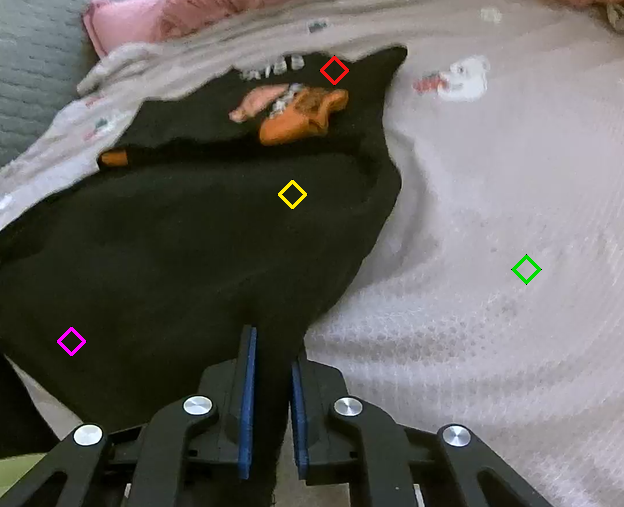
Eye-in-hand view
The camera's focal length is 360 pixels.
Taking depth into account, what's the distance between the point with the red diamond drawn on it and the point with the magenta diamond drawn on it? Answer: 36.6 centimeters
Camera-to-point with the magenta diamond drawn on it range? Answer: 20.2 centimeters
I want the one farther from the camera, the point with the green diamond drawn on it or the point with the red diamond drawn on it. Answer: the point with the red diamond drawn on it
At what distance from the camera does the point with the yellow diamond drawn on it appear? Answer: 23.6 centimeters
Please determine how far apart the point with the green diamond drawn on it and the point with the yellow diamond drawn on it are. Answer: 15.4 centimeters
